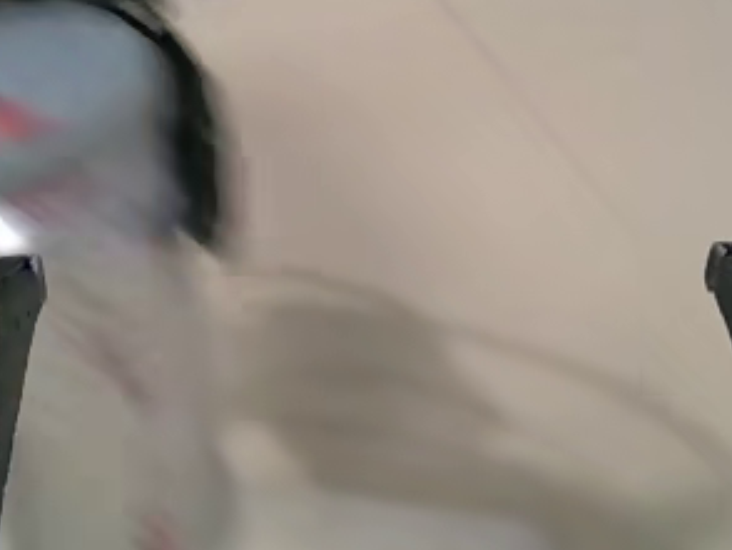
Query: Okay, how far behind pixel x=125, y=135 does pixel x=516, y=429 sit?
a: 12 centimeters b: 21 centimeters c: 7 centimeters d: 38 centimeters
Result: b: 21 centimeters
Query: Please tell me whether pixel x=451, y=322 or pixel x=541, y=528 is farther from the camera.
a: pixel x=541, y=528 b: pixel x=451, y=322
Result: b: pixel x=451, y=322
Query: Is pixel x=536, y=441 or is pixel x=135, y=115 the farther one from the camera?
a: pixel x=536, y=441 b: pixel x=135, y=115
Result: a: pixel x=536, y=441
Query: Camera distance of pixel x=28, y=304?
a: 10 centimeters b: 16 centimeters c: 4 centimeters d: 6 centimeters
Result: a: 10 centimeters
Query: Please give distance of pixel x=516, y=429 from pixel x=541, y=528.
a: 1 centimeter b: 2 centimeters c: 4 centimeters d: 9 centimeters
Result: c: 4 centimeters
Query: Measure the straight-line distance from pixel x=28, y=304 to pixel x=536, y=441.
a: 54 centimeters b: 108 centimeters c: 216 centimeters d: 27 centimeters
Result: d: 27 centimeters
Query: Next, the distance between pixel x=451, y=322 and pixel x=125, y=135.
a: 52 centimeters b: 27 centimeters
Result: b: 27 centimeters
